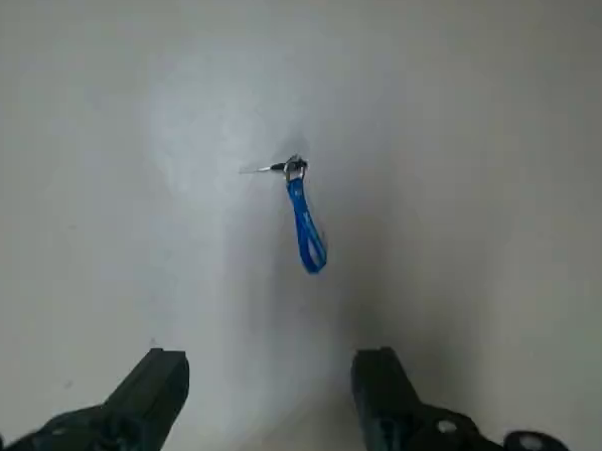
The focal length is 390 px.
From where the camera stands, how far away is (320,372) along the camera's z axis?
1.394 feet

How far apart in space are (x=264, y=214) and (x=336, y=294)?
0.375 feet

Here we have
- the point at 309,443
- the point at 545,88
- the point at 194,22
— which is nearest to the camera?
the point at 194,22

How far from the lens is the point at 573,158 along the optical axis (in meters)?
0.413

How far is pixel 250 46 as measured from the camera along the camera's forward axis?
378 mm

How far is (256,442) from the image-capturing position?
0.431 meters

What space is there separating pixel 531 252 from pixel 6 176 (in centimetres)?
54.7

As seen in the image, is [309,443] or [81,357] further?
[309,443]

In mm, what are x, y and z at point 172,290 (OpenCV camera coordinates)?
(-134, 68, 402)

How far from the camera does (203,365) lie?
415 mm

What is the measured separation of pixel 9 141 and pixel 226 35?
23.3 centimetres

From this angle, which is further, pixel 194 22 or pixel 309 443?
pixel 309 443

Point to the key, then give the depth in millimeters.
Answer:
(305, 216), 396 millimeters

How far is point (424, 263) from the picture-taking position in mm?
417

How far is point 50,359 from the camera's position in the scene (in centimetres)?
40.3

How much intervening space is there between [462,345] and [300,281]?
0.198 meters

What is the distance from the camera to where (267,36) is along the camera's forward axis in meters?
0.377

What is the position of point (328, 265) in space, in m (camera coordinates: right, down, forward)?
(0.029, 0.042, 0.410)
